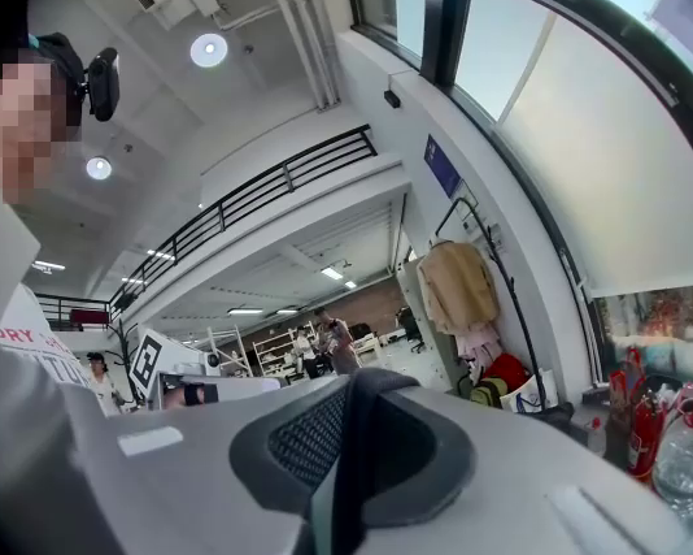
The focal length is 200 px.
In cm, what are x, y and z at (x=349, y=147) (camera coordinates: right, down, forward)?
(2.1, -199.8, 271.9)

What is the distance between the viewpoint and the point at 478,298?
53.16 inches

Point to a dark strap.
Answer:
(335,498)

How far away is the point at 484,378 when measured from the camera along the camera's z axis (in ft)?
3.730

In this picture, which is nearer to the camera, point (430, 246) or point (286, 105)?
point (430, 246)

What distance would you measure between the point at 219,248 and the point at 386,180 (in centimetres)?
248.7

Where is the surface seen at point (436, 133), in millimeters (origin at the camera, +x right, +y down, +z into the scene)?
(645, -1075, 1176)

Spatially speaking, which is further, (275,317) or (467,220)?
(275,317)

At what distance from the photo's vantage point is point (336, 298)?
20.668ft

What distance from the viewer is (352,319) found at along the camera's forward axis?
610.3 cm

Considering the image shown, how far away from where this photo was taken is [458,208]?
1382mm

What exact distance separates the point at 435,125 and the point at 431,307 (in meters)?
1.430

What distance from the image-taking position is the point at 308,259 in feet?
13.147

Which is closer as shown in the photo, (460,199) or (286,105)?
(460,199)

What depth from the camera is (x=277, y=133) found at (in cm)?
329.6

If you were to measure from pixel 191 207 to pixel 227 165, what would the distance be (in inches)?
49.28

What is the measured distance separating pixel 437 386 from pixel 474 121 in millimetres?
3194

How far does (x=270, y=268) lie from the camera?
3893 mm
